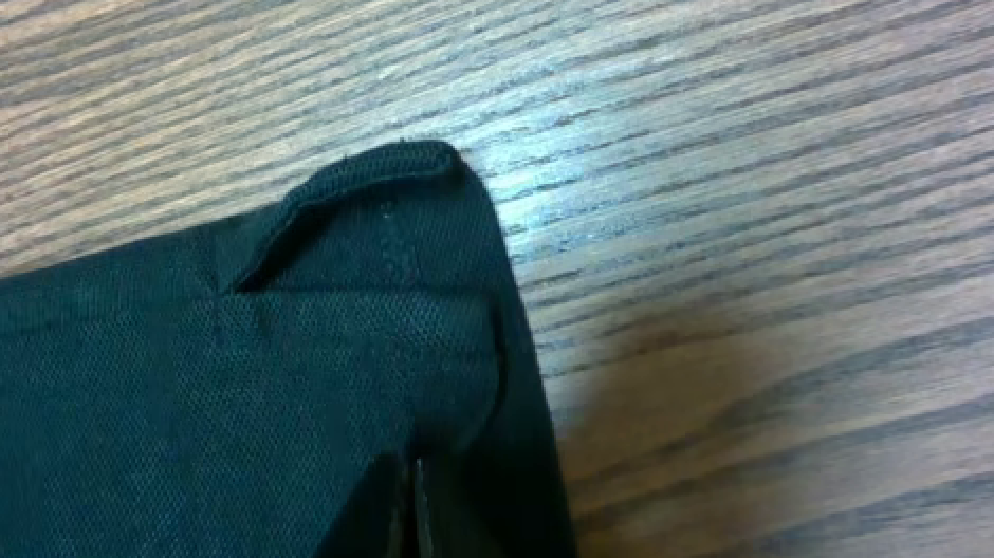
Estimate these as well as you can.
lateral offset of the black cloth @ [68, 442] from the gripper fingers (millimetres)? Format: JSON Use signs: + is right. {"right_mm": -61}
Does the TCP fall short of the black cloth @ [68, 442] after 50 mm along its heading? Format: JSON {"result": false}
